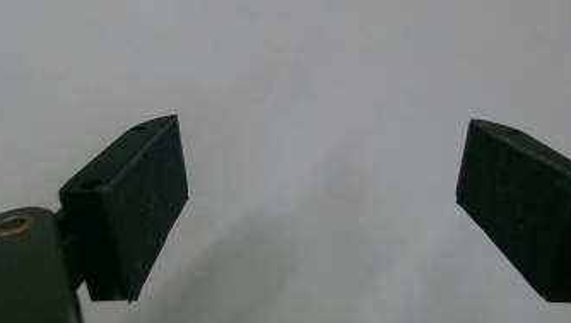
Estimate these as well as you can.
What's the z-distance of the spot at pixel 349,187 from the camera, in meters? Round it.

Looks like 0.16 m.

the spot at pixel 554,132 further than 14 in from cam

No

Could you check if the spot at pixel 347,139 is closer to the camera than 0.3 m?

Yes

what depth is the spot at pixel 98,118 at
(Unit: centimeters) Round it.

Somewhere near 16 cm.

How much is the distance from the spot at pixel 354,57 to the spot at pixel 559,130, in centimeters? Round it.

12 cm or so.

